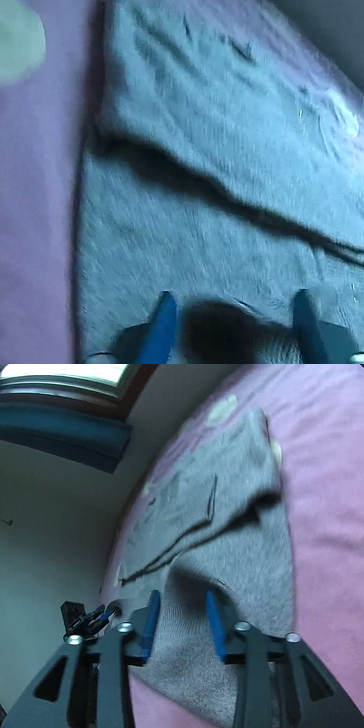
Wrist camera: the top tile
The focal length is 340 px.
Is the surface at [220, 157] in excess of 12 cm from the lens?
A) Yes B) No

A

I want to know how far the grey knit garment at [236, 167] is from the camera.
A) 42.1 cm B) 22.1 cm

B

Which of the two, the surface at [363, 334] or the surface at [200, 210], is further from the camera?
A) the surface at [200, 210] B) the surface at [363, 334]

B

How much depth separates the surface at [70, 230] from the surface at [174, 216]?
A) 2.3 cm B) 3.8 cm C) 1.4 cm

B

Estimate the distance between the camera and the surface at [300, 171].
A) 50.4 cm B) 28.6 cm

B

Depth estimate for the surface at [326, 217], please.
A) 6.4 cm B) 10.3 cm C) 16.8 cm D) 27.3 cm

D

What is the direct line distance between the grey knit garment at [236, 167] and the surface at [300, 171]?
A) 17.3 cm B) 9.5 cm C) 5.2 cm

B

